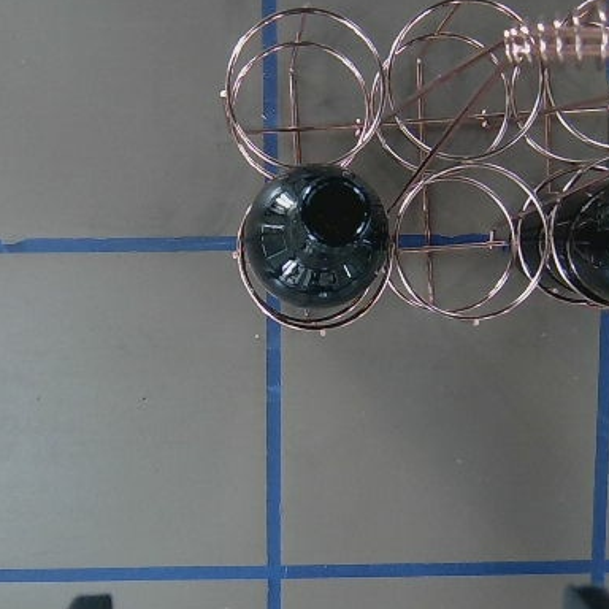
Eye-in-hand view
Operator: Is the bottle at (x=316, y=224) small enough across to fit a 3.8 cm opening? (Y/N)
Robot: N
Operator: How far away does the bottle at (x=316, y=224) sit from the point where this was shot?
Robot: About 26.2 cm.
